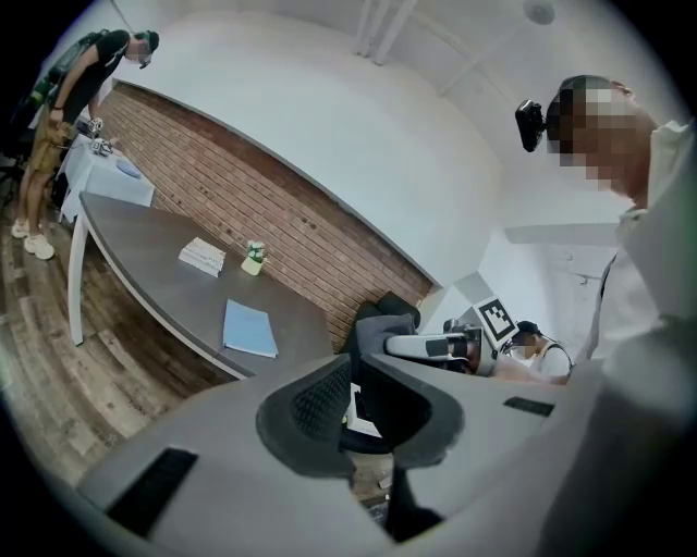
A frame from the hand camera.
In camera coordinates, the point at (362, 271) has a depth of 46.6 inches.
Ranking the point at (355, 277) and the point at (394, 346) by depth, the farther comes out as the point at (355, 277).
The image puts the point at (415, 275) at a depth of 51.0 inches.
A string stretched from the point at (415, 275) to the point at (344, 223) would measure 27.7 inches.
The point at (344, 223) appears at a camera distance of 43.7 inches.
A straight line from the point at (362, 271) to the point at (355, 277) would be 2.7 inches long.
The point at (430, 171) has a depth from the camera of 41.8 inches.
